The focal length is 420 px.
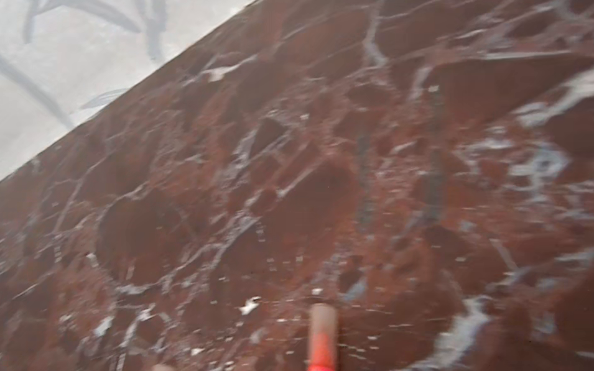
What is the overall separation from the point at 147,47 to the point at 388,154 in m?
0.446

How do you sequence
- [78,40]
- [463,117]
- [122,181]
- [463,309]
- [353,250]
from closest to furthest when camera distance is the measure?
[463,309], [353,250], [463,117], [122,181], [78,40]

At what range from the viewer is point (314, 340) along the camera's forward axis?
0.243 metres

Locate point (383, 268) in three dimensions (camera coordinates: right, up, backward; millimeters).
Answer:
(50, -48, -264)

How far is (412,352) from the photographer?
0.230m

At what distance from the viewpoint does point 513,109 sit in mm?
289

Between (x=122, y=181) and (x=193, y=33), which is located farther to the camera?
(x=193, y=33)

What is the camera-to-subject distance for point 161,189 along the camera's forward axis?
0.423 metres

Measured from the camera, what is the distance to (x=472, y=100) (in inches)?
12.10

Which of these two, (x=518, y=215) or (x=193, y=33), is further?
(x=193, y=33)

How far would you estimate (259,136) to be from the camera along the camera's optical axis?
0.393 m

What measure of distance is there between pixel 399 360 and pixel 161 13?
0.531 metres

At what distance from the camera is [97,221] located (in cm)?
45.0

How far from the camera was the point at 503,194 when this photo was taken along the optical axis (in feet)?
0.852

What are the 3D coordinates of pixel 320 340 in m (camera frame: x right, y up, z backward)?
(0.012, -0.084, -0.241)

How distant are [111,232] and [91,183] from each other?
0.116 m

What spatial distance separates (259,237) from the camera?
0.323 meters

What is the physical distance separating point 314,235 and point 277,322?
63mm

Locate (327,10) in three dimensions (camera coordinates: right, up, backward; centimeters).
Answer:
(2.5, 16.2, -45.4)

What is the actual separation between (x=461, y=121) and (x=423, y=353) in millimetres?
146

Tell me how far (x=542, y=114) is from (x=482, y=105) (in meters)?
0.034

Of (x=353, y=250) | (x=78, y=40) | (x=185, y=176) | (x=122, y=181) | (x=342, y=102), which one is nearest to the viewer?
(x=353, y=250)

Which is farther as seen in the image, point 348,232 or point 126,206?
point 126,206
